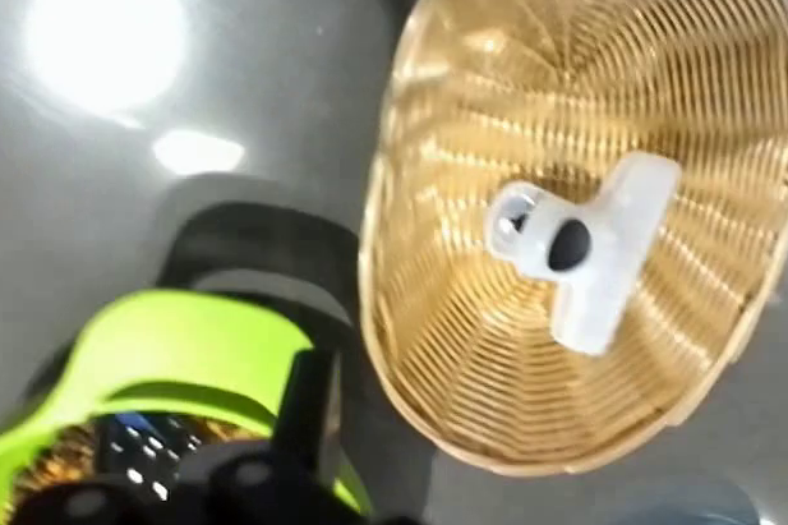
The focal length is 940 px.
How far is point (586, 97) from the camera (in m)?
0.374
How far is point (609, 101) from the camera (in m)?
0.375
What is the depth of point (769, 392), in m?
0.444
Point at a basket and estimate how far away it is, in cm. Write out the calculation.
Location: (606, 40)
Opposite edges: (381, 137), (787, 225)
Apparent size = √((787 − 381)² + (225 − 137)²) = 415 px
True size ≈ 16.1 cm
Depth = focal length × true size ÷ apparent size = 940 × 16.1 ÷ 415 = 36.5 cm
